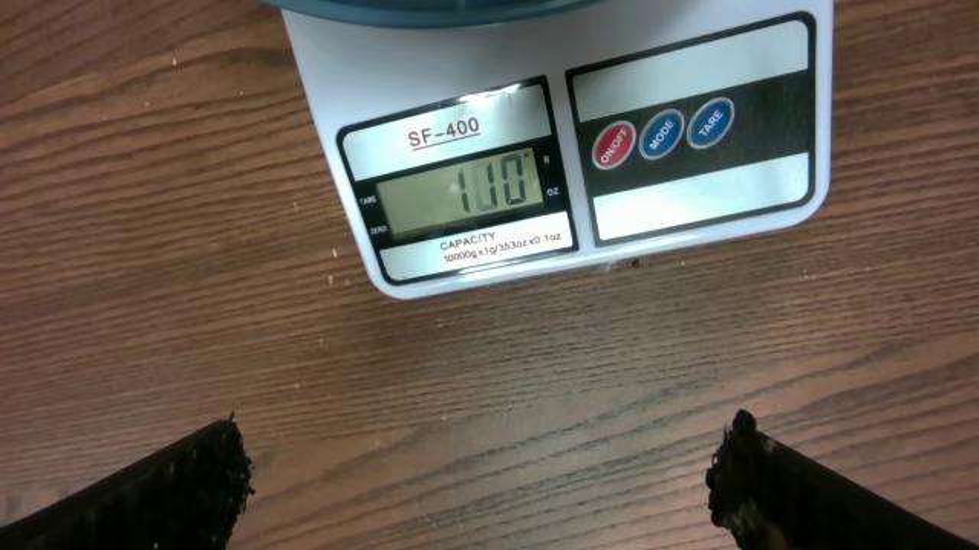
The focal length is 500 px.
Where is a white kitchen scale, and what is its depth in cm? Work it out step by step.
Position in the image: (597, 135)
Edge pixels: (326, 155), (829, 139)
Span in the image = sqrt((829 - 326)^2 + (155 - 139)^2) = 503 px
Real span: about 15.4 cm
Distance = focal length * real span / span in the image = 500 * 15.4 / 503 = 15.3 cm
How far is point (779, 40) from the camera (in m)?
0.137
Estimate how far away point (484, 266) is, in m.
0.171
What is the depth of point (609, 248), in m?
0.165
